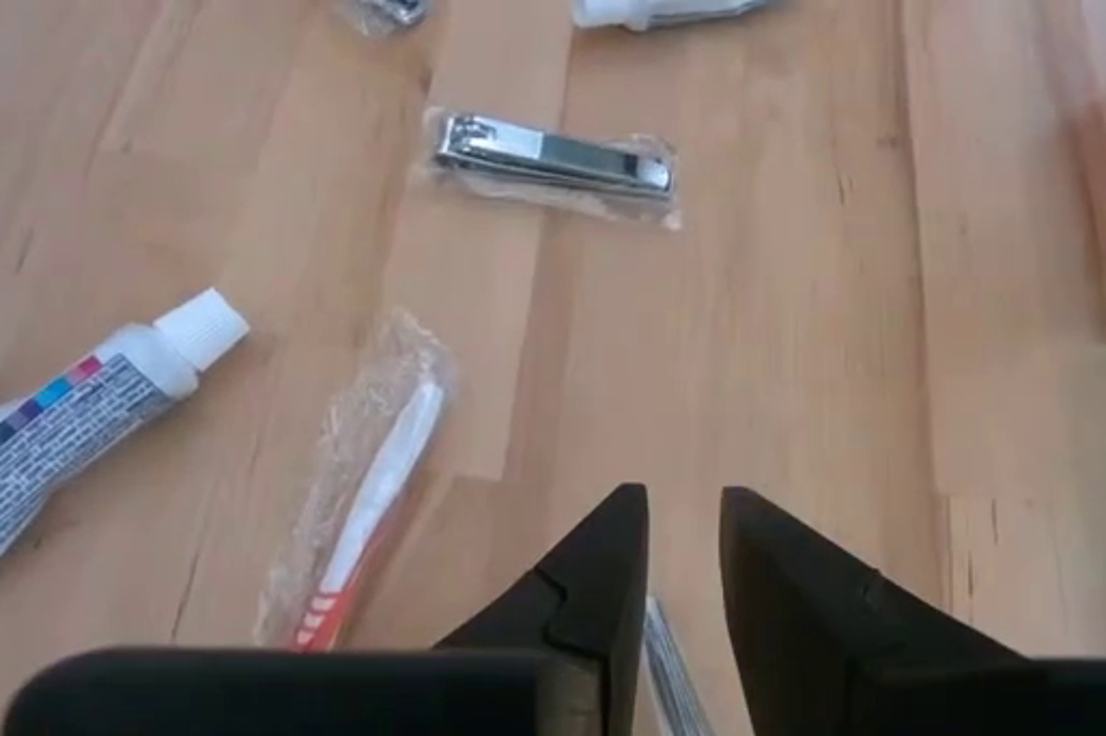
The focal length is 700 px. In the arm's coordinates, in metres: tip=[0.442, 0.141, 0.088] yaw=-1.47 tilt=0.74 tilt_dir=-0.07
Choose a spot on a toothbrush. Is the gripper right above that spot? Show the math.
Toothbrush: at (405, 444)
Going straight down, the gripper lands at: (614, 579)
Gap right in the picture ≈ -0.060 m
Gap up in the picture ≈ 0.033 m
Picture right, in the arm's axes = (cos(yaw), sin(yaw)) = (cos(-1.47), sin(-1.47)) = (0.101, -0.995)
Picture up, in the arm's axes = (-sin(yaw), cos(yaw)) = (0.995, 0.101)
Move = gap right × picture right + gap up × picture up = -0.060 × (0.101, -0.995) + 0.033 × (0.995, 0.101) = (0.027, 0.063) m
Target = tip + move = (0.442, 0.141) + (0.027, 0.063) = (0.469, 0.204) m
Length of the move = √(0.027² + 0.063²) = 0.069 m
Lined up (within 0.02 m)? 0.069 ≥ 0.02, so no
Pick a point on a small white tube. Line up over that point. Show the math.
Small white tube: at (26, 444)
Going straight down, the gripper lands at: (614, 579)
Gap right in the picture ≈ -0.146 m
Gap up in the picture ≈ 0.026 m
Picture right, in the arm's axes = (cos(yaw), sin(yaw)) = (cos(-1.47), sin(-1.47)) = (0.101, -0.995)
Picture up, in the arm's axes = (-sin(yaw), cos(yaw)) = (0.995, 0.101)
Move = gap right × picture right + gap up × picture up = -0.146 × (0.101, -0.995) + 0.026 × (0.995, 0.101) = (0.011, 0.148) m
Target = tip + move = (0.442, 0.141) + (0.011, 0.148) = (0.453, 0.289) m
Length of the move = √(0.011² + 0.148²) = 0.148 m
Already lined up (within 0.02 m)? 0.148 ≥ 0.02, so no
